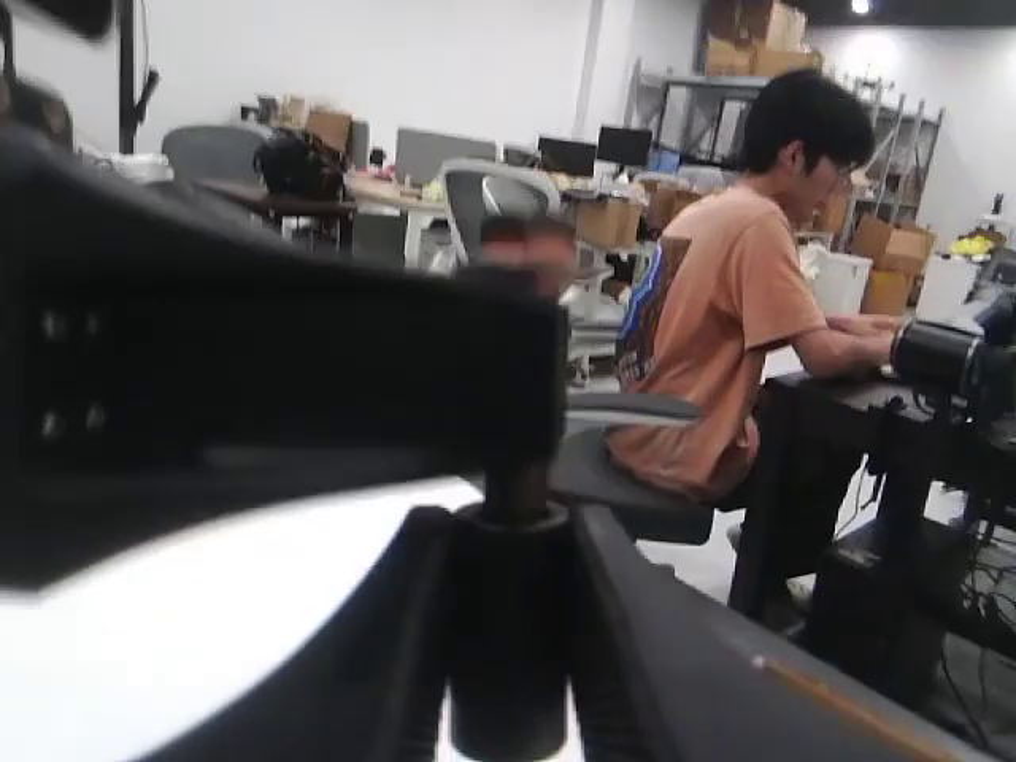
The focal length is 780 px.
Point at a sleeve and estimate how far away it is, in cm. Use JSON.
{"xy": [773, 302], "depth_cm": 133.8}
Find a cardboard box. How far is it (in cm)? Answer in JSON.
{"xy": [886, 294], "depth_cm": 498.9}
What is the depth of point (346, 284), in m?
0.106
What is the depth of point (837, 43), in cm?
543.6
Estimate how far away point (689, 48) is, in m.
5.463
